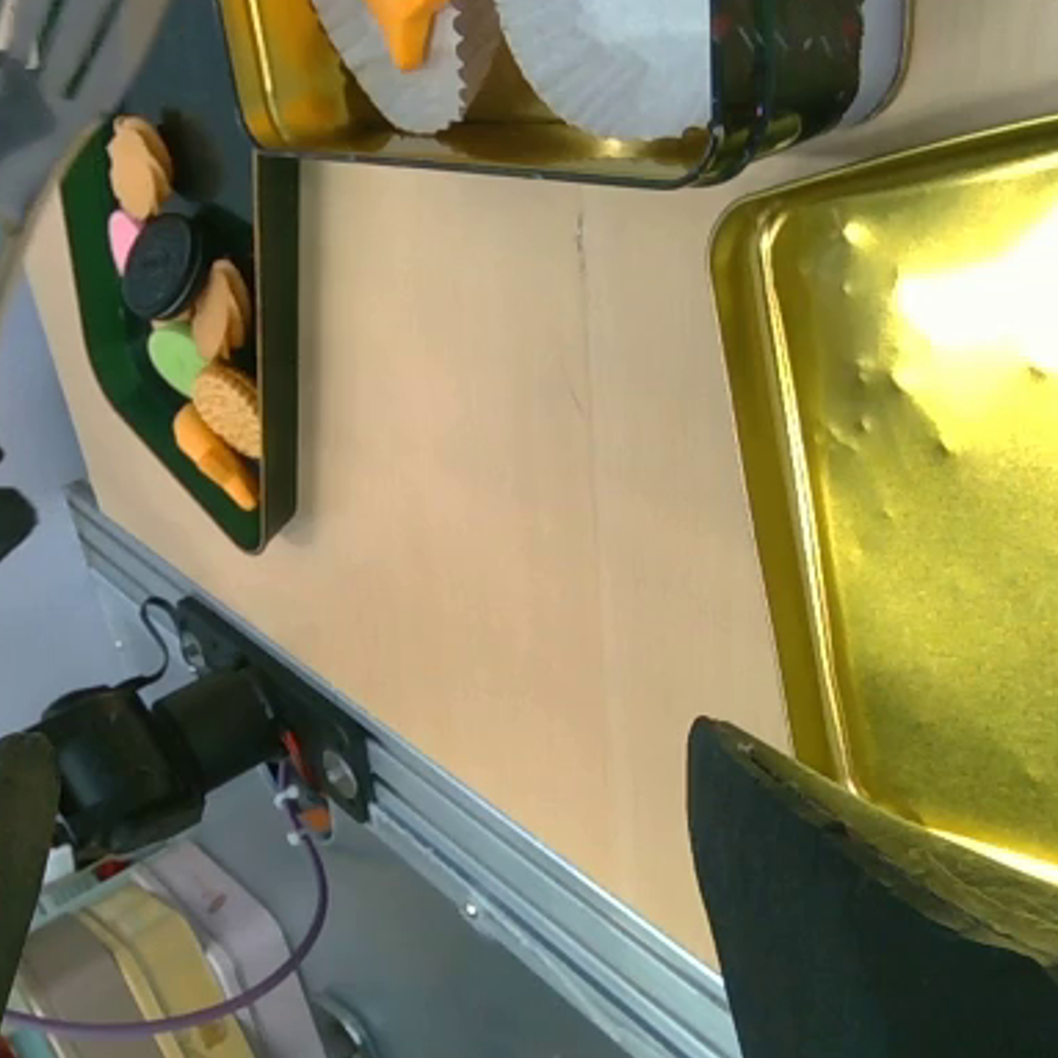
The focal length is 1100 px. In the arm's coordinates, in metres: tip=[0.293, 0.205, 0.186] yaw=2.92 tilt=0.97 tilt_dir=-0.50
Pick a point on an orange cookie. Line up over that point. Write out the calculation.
Orange cookie: at (225, 393)
Where the gripper would land: (1015, 422)
Gap right in the picture ≈ -0.306 m
Gap up in the picture ≈ -0.103 m (measured in the arm's xy plane; from this camera angle, the point appears above the landing spot)
Picture right, in the arm's axes = (cos(yaw), sin(yaw)) = (cos(2.92), sin(2.92)) = (-0.976, 0.220)
Picture up, in the arm's axes = (-sin(yaw), cos(yaw)) = (-0.220, -0.976)
Move = gap right × picture right + gap up × picture up = -0.306 × (-0.976, 0.220) + (-0.103) × (-0.220, -0.976) = (0.321, 0.033) m
Target = tip + move = (0.293, 0.205) + (0.321, 0.033) = (0.614, 0.238) m
Length of the move = √(0.321² + 0.033²) = 0.323 m
Lined up to begin with (within 0.02 m)? 0.323 ≥ 0.02, so no
